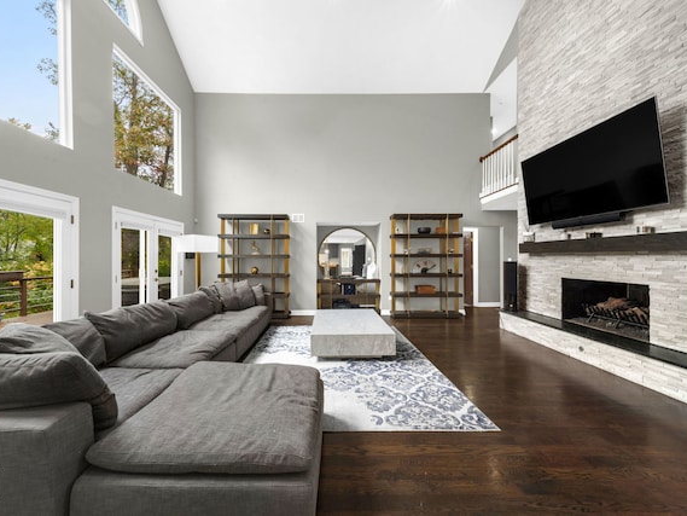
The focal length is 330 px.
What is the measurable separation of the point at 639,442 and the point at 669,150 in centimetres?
262

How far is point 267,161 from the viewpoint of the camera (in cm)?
695

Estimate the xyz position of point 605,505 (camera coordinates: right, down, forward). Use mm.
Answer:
(1229, 1163, 1613)

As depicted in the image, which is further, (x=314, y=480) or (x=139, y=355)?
(x=139, y=355)

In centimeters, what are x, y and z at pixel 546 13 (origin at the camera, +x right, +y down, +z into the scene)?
(287, -346, 484)

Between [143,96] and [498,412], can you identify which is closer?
[498,412]

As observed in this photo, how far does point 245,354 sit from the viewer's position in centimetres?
400

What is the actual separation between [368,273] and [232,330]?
4.47 m

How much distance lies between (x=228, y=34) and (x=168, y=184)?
2.88 metres

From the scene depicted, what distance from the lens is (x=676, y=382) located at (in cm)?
280

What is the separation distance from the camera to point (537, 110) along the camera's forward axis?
5006 mm

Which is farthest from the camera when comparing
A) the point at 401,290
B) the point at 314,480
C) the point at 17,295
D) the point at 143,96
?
the point at 401,290

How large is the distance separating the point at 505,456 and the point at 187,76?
7817 millimetres

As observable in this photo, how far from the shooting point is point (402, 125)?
23.2 feet

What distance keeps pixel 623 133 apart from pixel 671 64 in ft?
2.02

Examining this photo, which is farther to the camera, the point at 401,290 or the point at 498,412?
the point at 401,290

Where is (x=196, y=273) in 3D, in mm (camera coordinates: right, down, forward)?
(-2936, 310, 6570)

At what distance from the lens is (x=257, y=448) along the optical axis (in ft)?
4.10

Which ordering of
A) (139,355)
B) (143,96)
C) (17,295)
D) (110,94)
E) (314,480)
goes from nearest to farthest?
1. (314,480)
2. (139,355)
3. (17,295)
4. (110,94)
5. (143,96)

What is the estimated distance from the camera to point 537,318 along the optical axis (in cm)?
469

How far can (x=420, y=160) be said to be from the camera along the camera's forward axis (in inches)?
278

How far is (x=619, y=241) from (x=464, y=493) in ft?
10.2

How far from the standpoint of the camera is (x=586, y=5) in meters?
4.08
